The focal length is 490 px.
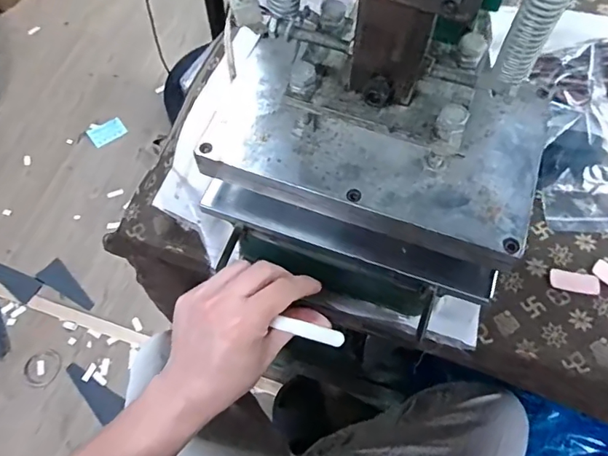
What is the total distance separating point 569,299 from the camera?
1.635 ft

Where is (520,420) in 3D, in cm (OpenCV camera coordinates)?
(31.0, 27.6, 69.3)

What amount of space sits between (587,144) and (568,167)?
0.03 m

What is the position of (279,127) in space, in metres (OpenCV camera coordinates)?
(-0.021, -0.088, 0.428)

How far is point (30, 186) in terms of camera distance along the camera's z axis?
1.40m

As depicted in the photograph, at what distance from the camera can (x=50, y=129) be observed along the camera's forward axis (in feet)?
4.92

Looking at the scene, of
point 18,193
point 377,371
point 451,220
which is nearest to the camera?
point 451,220

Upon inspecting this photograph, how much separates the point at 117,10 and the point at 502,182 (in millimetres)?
1650

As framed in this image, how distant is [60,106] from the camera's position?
1.55 meters

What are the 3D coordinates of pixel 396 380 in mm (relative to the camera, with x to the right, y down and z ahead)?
(208, 343, 1093)

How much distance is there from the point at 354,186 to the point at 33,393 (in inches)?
44.01

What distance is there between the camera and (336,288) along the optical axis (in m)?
0.50

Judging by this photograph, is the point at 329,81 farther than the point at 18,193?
No

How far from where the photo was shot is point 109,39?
5.364ft

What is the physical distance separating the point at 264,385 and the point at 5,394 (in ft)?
2.01

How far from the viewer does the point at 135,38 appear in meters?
1.64

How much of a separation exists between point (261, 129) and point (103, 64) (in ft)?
4.65

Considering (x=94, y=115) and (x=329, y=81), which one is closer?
(x=329, y=81)

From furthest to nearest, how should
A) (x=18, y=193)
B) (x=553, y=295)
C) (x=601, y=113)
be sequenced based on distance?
(x=18, y=193) → (x=601, y=113) → (x=553, y=295)

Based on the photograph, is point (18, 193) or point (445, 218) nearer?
point (445, 218)

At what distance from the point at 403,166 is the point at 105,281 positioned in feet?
3.50

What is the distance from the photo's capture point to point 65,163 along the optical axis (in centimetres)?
144.7

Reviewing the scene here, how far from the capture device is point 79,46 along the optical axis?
1.66 meters
